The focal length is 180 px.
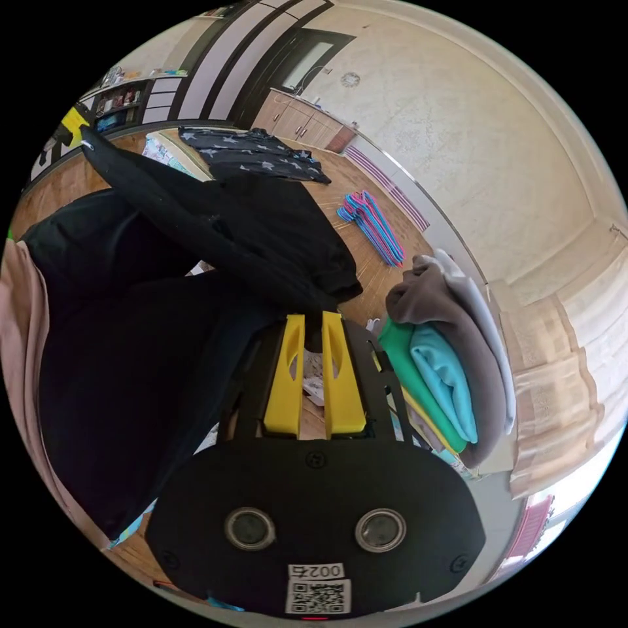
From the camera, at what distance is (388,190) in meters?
1.830

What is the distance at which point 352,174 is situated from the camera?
141.0cm

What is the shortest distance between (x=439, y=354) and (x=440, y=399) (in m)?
0.112

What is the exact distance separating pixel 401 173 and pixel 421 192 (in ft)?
1.084

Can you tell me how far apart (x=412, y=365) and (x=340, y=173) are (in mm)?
1559

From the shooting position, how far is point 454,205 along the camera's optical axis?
5.117 ft

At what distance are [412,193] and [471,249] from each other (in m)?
1.037

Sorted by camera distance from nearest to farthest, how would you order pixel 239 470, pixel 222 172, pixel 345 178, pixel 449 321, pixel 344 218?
1. pixel 239 470
2. pixel 449 321
3. pixel 222 172
4. pixel 344 218
5. pixel 345 178

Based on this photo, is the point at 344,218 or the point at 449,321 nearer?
the point at 449,321

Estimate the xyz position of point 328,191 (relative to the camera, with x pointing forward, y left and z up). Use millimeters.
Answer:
(807, -67, 647)

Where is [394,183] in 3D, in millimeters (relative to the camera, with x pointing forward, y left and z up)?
(1766, -968, 1645)

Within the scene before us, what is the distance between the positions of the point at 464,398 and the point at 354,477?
33.4 centimetres

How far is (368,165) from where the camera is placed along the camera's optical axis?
1745 millimetres

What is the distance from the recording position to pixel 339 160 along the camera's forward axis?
1500mm

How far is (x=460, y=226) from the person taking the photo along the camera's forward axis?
5.441ft

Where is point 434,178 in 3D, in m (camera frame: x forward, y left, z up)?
(1.516, -1.397, 1.640)

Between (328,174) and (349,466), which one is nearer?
(349,466)

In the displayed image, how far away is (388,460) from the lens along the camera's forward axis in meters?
0.043

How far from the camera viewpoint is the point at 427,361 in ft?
0.803

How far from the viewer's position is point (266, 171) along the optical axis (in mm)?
569

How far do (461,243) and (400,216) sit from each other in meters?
0.944

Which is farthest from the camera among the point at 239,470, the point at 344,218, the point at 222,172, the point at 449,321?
the point at 344,218

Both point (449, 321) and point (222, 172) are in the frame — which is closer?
point (449, 321)
